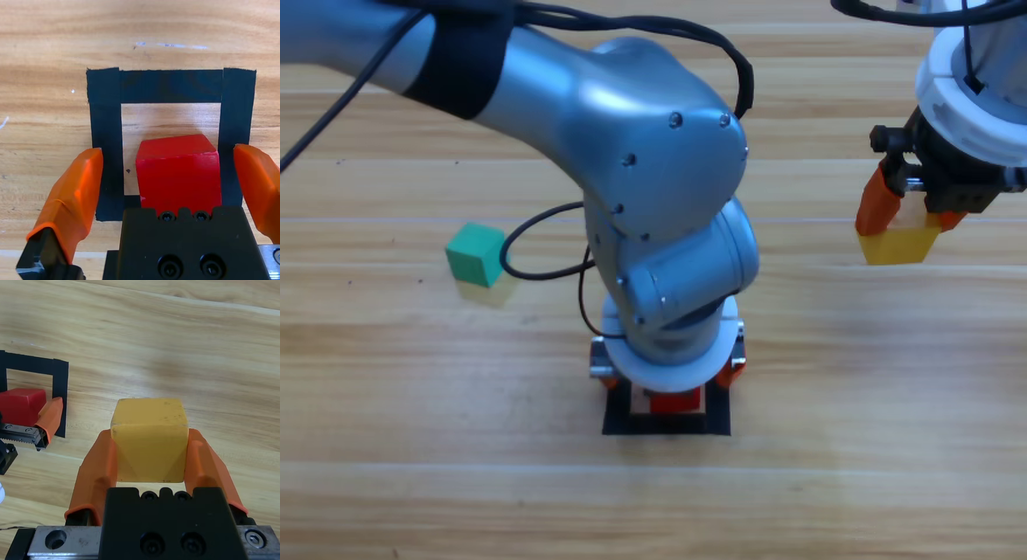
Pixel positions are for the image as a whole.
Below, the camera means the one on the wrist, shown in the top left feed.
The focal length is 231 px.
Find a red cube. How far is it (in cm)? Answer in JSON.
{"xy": [177, 171], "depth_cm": 11.5}
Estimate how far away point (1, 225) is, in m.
0.17
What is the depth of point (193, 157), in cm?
11.3
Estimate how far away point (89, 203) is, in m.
0.12
